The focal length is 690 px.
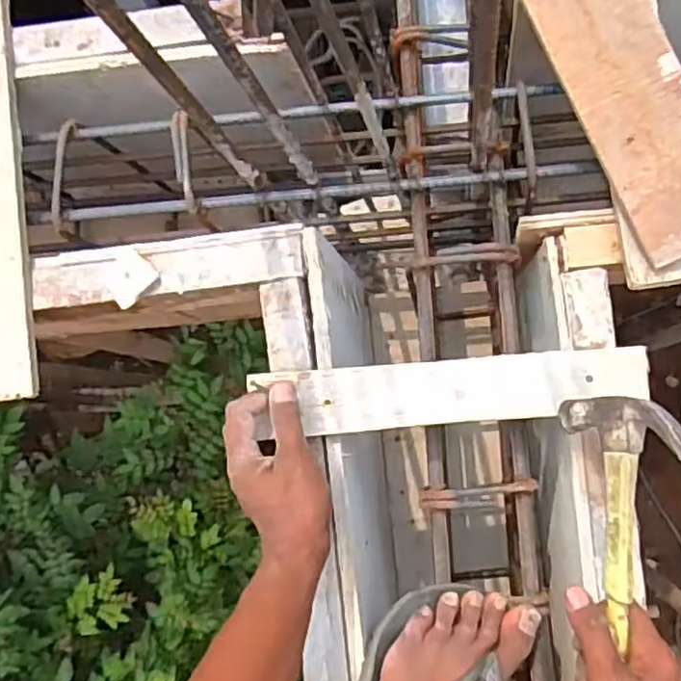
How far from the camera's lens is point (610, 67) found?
0.553 metres

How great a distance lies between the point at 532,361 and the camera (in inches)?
22.43

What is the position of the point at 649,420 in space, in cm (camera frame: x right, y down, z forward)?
(22.1, 5.7, 46.3)

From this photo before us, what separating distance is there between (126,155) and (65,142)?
3.81 inches

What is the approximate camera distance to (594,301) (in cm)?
57.3

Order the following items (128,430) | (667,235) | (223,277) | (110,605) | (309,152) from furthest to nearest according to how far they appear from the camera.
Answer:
(128,430), (110,605), (309,152), (223,277), (667,235)

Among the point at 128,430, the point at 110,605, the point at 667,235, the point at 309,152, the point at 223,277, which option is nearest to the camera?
the point at 667,235

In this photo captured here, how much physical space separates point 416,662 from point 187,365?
1.735 m

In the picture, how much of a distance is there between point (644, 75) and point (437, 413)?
0.333 m

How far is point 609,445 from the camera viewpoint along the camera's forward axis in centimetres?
49.1

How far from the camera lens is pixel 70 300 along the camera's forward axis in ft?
2.186

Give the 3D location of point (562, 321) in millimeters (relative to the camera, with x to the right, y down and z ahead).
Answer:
(194, -17, 576)

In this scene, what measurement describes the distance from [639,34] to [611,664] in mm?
491

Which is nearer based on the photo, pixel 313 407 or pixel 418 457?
pixel 313 407

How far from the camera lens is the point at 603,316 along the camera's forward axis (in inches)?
22.51

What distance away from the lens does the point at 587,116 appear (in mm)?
552

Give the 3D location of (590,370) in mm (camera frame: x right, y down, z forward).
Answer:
(214, 26, 561)

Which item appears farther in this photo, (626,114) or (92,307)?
(92,307)

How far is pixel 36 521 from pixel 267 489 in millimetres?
1554

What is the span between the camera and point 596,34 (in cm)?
55.6

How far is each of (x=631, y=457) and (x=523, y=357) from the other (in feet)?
0.425

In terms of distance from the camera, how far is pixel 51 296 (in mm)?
675

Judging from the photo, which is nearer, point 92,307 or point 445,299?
point 92,307
